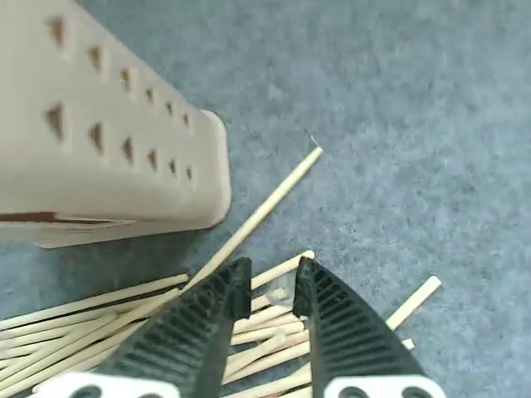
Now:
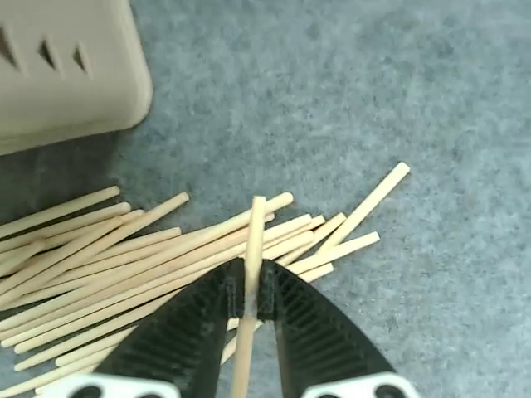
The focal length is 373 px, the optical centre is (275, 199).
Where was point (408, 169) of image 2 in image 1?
[440, 283]
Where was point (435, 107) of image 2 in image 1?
[462, 232]
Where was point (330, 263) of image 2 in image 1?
hidden
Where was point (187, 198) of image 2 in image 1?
hidden
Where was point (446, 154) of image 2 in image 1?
[476, 273]
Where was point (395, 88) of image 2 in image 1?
[426, 214]
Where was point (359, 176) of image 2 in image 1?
[396, 285]
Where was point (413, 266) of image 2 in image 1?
[451, 382]
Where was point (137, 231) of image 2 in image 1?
hidden
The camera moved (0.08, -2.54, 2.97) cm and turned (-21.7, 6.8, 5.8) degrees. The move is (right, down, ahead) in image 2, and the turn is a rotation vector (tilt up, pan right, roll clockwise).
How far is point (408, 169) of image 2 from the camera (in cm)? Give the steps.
In image 1: (440, 283)
Lens distortion: small
Corrected for the turn = (440, 283) rotated by (21.7, -6.8, -5.8) degrees = (389, 125)
Disparity in y = 125 - 169 = -44 px
Pixels from centre = 125 - 199 = -74 px
Depth = (focal length * move down - pixels from centre * move ahead) / disparity = (373 * (-2.54) - (-74) * 2.97) / (-44) = (-947.42 - (-219.78)) / (-44) = -727.64 / (-44) = 16.5 cm
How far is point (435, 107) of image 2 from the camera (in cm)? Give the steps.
In image 1: (462, 232)
Lens distortion: small
Corrected for the turn = (462, 232) rotated by (21.7, -6.8, -5.8) degrees = (412, 72)
Disparity in y = 72 - 107 = -35 px
Pixels from centre = 72 - 199 = -127 px
Depth = (focal length * move down - pixels from centre * move ahead) / disparity = (373 * (-2.54) - (-127) * 2.97) / (-35) = (-947.42 - (-377.19)) / (-35) = -570.23 / (-35) = 16.3 cm
